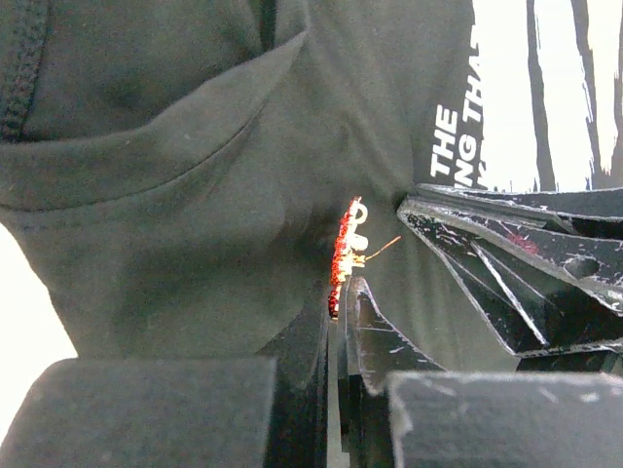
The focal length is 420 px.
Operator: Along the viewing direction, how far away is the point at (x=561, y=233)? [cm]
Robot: 14 centimetres.
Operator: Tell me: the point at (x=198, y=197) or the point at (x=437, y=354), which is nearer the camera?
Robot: The point at (x=198, y=197).
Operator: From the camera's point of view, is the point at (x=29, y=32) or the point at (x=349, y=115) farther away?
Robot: The point at (x=349, y=115).
